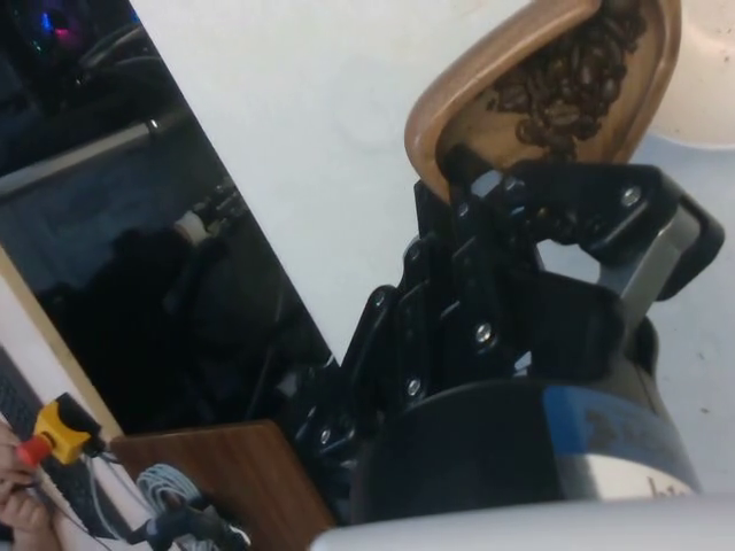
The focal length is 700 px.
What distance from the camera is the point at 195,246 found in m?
1.567

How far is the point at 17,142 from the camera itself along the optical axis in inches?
49.06

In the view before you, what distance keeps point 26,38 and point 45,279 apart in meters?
1.276

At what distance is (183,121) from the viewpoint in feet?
5.131

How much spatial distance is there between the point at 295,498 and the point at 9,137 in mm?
870

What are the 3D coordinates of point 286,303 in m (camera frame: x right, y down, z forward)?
(-0.184, 0.036, 1.535)

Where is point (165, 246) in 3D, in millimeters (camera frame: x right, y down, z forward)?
(-471, -95, 1616)

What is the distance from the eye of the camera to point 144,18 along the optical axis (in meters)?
0.532

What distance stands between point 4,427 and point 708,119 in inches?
48.62

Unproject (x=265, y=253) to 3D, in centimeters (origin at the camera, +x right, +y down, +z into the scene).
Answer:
(-22.3, -7.3, 149.2)

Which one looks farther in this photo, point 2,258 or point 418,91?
point 2,258

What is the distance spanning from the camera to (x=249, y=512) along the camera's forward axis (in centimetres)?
89.0

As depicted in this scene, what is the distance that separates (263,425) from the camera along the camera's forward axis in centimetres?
78.8

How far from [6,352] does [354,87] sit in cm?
89.1

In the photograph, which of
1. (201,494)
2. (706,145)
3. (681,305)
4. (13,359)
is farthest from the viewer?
(13,359)

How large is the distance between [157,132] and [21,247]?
0.939 metres

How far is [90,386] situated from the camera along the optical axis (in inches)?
41.58

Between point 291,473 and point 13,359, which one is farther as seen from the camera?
point 13,359

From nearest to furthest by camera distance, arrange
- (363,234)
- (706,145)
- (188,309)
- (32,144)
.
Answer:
(706,145) → (363,234) → (32,144) → (188,309)

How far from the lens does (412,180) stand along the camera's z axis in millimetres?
470

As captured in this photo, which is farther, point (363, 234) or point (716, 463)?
point (363, 234)

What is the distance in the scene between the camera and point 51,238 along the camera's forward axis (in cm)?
212.9

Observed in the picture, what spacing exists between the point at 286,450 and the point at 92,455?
1.493 feet
